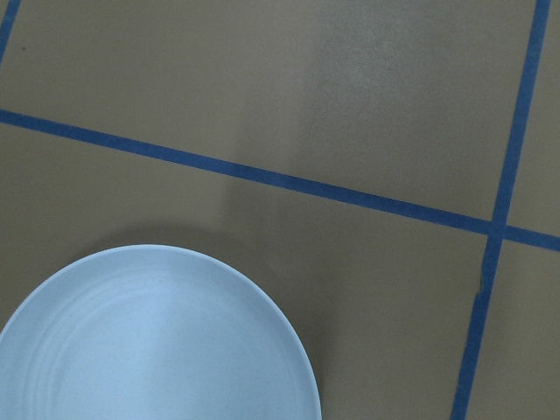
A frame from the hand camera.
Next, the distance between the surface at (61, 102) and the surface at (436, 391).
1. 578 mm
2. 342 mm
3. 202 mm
2.
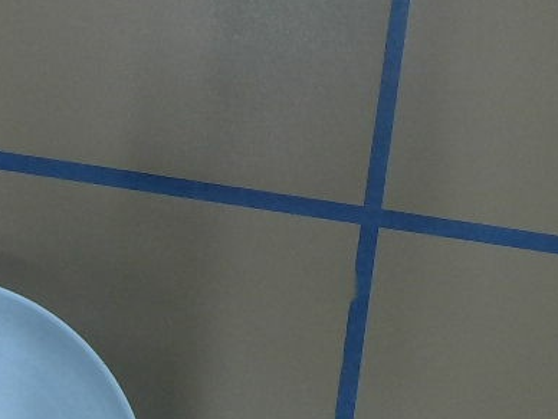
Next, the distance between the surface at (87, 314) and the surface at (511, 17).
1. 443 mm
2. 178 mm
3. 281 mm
3.
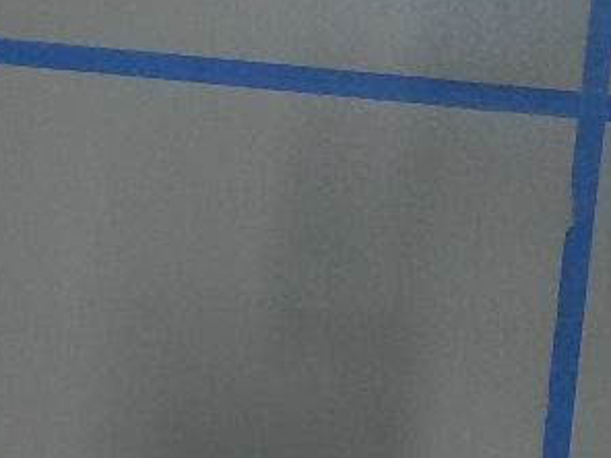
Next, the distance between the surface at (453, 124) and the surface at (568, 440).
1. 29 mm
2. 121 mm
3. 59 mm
2.
